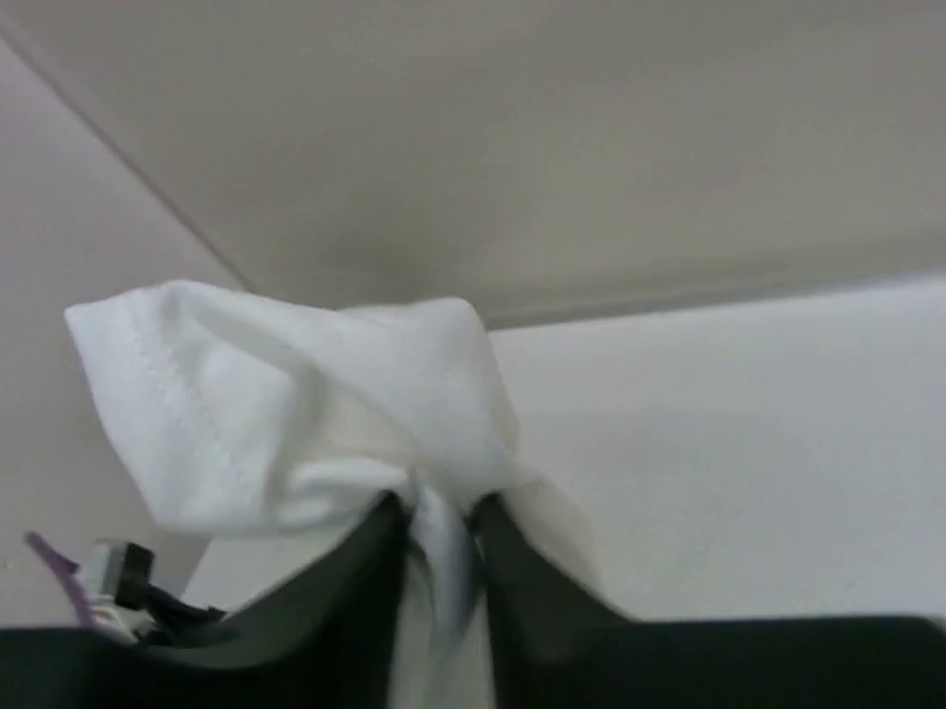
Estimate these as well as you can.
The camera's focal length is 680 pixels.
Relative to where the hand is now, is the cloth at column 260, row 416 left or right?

Left

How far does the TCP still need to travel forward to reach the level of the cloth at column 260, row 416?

1.1 cm

